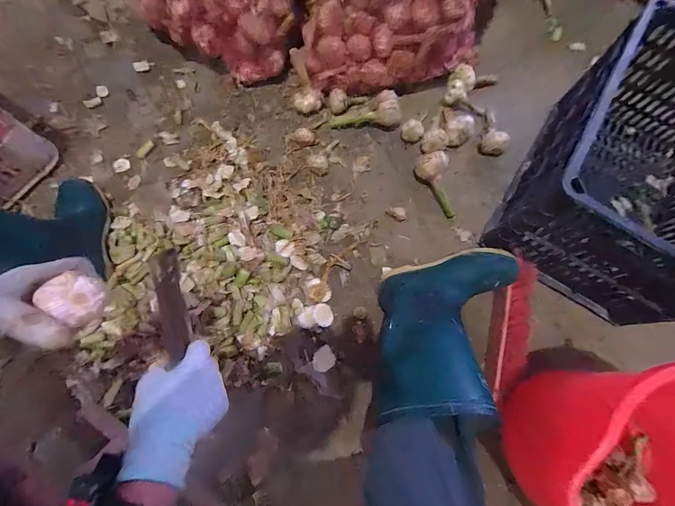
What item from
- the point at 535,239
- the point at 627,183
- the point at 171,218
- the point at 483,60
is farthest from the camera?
the point at 483,60

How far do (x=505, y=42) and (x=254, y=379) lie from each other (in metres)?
0.984

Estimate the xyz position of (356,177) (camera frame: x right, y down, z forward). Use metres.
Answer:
(0.039, -0.156, 0.632)

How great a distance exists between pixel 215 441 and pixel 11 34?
107.6cm

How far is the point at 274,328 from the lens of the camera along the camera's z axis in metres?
0.540

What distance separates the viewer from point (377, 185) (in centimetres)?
62.3

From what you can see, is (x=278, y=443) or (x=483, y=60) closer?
(x=278, y=443)

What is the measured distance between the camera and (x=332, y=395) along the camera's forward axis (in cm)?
53.0

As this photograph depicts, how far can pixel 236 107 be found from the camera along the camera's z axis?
0.675m

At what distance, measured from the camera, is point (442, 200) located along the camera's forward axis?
593 millimetres

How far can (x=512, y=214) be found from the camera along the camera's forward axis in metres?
0.519

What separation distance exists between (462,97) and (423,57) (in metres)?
0.116

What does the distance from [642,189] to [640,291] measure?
284mm

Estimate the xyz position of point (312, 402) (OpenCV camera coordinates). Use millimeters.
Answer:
(-43, 260, 529)

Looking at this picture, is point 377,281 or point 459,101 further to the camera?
point 459,101

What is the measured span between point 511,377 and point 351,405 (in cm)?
27.0

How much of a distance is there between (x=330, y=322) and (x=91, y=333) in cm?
41.3

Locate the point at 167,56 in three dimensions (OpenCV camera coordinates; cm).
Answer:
(-39.7, -45.8, 70.9)

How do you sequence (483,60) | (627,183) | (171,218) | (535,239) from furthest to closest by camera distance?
(483,60) > (627,183) > (171,218) > (535,239)

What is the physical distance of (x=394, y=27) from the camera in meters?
0.558

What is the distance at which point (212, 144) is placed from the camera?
0.639 meters

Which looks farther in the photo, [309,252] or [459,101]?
[459,101]

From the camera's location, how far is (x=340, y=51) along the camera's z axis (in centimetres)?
58.3
